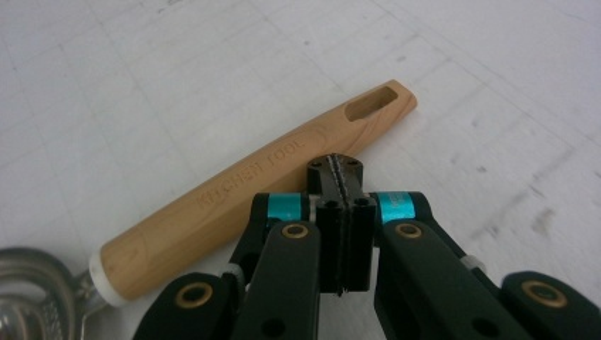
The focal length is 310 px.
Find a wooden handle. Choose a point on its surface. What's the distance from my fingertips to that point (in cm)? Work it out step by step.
Where the fingertips would meet: pixel (324, 187), depth: about 11.2 cm
Wooden handle: pixel (145, 257), depth: about 9.6 cm
Ahead = object depth - fingertip depth = 9.6 - 11.2 = -1.6 cm
Right of the fingertips: about -5.7 cm
Down from the fingertips: about 2.1 cm
Straight-line distance = sqrt(ahead^2 + right^2 + down^2) = sqrt((-1.6)^2 + (-5.7)^2 + 2.1^2) = 6.3 cm
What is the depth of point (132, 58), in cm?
15.2
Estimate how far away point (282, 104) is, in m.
0.132
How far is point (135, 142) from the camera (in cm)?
13.0
